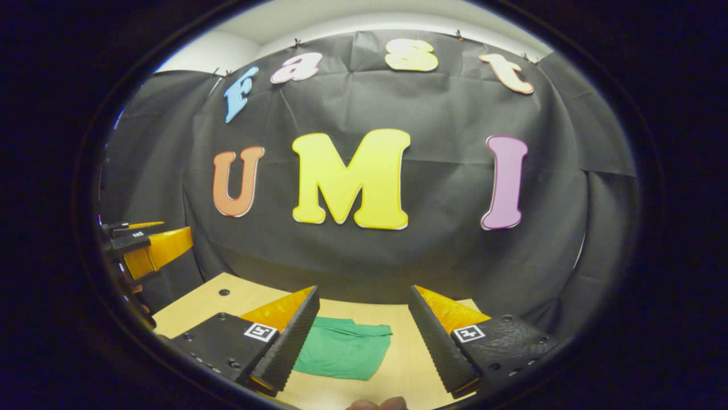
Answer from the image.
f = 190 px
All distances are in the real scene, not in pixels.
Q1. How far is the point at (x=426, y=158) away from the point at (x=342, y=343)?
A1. 63.9 centimeters

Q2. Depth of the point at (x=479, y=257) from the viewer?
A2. 47.7 centimeters

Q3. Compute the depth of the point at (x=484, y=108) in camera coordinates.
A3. 40.7 centimeters

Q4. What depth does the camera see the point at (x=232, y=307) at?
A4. 42.7 centimeters

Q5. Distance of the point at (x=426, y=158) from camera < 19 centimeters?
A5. No

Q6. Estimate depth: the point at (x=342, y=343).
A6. 37.8 centimeters

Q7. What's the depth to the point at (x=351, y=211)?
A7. 51.0 centimeters

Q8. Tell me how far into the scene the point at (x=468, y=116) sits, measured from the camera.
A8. 42.5 centimeters

